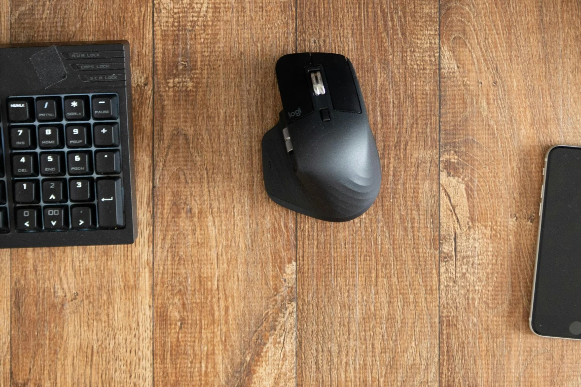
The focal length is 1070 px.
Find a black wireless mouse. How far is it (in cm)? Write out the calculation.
Location: (321, 140)
Edges: (311, 53), (329, 220)
Size in the image = √((329 - 311)² + (220 - 53)²) = 168 px
Physical size ≈ 11.8 cm
Distance = focal length × physical size / size in the image = 1070 × 11.8 / 168 = 75.2 cm
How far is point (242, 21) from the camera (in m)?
0.800
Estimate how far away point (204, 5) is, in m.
0.800
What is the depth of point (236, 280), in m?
0.797
